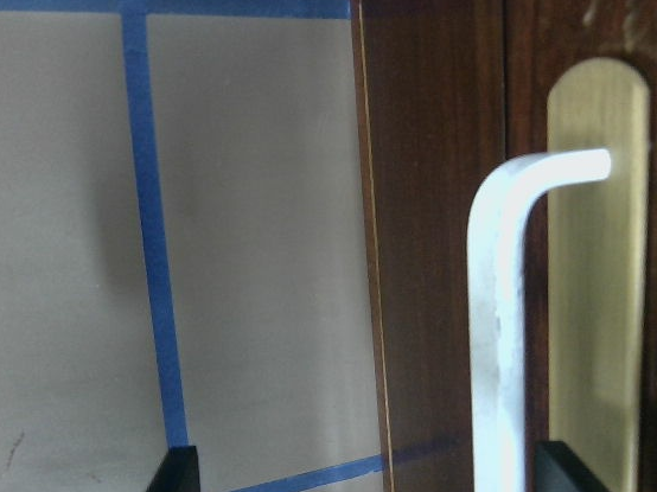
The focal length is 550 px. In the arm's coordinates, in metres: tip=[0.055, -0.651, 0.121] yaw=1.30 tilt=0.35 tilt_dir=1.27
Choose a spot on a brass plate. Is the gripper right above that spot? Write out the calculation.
Brass plate: at (598, 269)
Going straight down, the gripper lands at: (263, 346)
Offset right in the picture: about 0.050 m
Offset up in the picture: about 0.056 m
Picture right, in the arm's axes = (cos(yaw), sin(yaw)) = (cos(1.30), sin(1.30)) = (0.267, 0.964)
Picture up, in the arm's axes = (-sin(yaw), cos(yaw)) = (-0.964, 0.267)
Move = offset right * picture right + offset up * picture up = 0.050 * (0.267, 0.964) + 0.056 * (-0.964, 0.267) = (-0.041, 0.063) m
Goal = tip + move = (0.055, -0.651) + (-0.041, 0.063) = (0.014, -0.588) m
Length of the move = sqrt((-0.041)^2 + 0.063^2) = 0.075 m
Lined up (within 0.02 m)? 0.075 >= 0.02, so no
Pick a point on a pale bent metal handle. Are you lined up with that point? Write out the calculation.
Pale bent metal handle: at (496, 326)
Going straight down, the gripper lands at: (263, 346)
Offset right in the picture: about 0.019 m
Offset up in the picture: about 0.045 m
Picture right, in the arm's axes = (cos(yaw), sin(yaw)) = (cos(1.30), sin(1.30)) = (0.267, 0.964)
Picture up, in the arm's axes = (-sin(yaw), cos(yaw)) = (-0.964, 0.267)
Move = offset right * picture right + offset up * picture up = 0.019 * (0.267, 0.964) + 0.045 * (-0.964, 0.267) = (-0.038, 0.030) m
Goal = tip + move = (0.055, -0.651) + (-0.038, 0.030) = (0.017, -0.621) m
Length of the move = sqrt((-0.038)^2 + 0.030^2) = 0.048 m
Lined up (within 0.02 m)? 0.048 >= 0.02, so no
